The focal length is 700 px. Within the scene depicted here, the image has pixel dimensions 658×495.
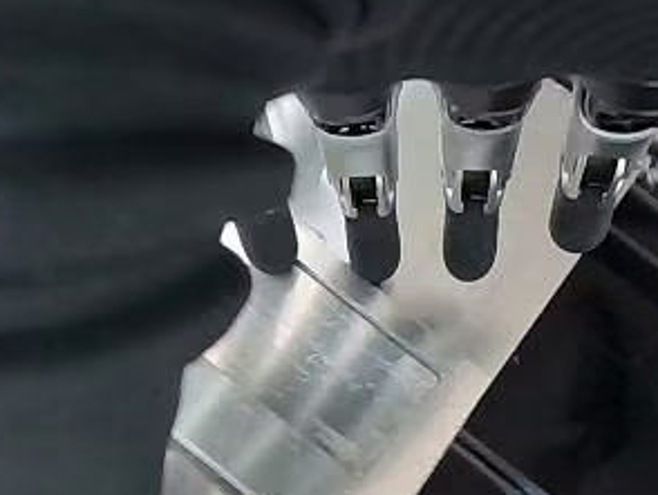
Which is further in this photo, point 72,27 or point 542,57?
point 542,57

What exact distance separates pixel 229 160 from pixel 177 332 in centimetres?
1.7

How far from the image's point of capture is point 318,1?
6.2cm

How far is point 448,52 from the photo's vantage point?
0.079m

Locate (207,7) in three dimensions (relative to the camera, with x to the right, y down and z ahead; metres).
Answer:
(-0.008, -0.017, 0.055)

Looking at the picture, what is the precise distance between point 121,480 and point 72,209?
0.105 ft

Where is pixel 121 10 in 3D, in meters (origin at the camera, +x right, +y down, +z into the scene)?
(-0.013, -0.015, 0.051)

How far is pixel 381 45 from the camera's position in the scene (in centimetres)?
7.7

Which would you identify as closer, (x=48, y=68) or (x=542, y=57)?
(x=48, y=68)

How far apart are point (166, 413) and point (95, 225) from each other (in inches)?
0.98

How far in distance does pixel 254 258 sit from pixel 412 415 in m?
0.047

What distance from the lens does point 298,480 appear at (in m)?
0.129

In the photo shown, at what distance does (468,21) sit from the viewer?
7.5cm

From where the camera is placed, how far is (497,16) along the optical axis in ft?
0.244

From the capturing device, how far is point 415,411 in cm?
14.3

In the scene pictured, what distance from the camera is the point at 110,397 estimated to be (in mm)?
66

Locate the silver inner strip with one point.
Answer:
(321, 428)
